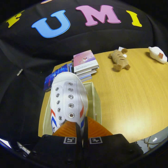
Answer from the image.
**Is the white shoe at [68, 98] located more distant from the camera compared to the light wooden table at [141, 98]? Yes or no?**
No.

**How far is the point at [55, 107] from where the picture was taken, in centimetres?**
That's 13.3 centimetres.

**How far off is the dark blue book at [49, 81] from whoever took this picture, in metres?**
0.580 metres or so.

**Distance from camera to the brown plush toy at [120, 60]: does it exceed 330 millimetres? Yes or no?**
Yes.

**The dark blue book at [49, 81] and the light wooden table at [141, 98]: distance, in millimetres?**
About 652 millimetres apart.

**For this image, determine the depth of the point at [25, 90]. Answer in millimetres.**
It's roughly 708 millimetres from the lens.

